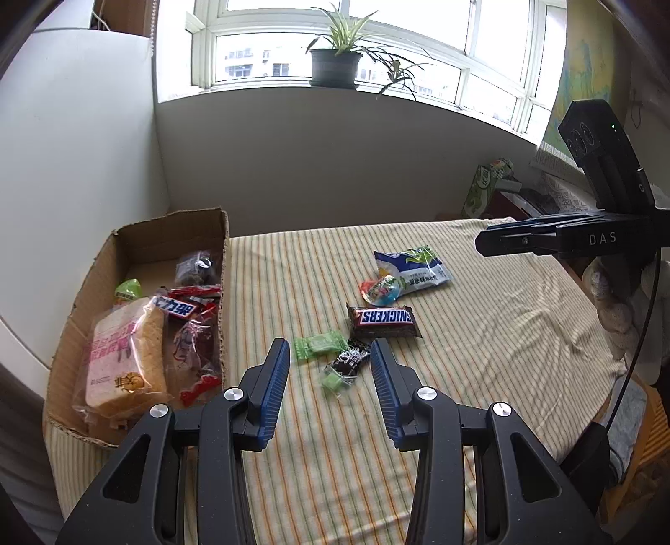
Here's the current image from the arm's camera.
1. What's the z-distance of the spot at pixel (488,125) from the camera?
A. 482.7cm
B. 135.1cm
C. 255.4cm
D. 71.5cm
D
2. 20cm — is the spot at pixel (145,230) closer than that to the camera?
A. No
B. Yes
A
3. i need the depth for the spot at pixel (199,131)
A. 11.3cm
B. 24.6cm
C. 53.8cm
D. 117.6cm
C
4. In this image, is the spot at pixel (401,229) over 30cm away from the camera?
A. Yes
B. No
A
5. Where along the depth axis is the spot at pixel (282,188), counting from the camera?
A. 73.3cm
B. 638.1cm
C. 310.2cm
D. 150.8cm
A
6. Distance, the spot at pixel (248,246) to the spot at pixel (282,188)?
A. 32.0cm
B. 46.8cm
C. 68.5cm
B
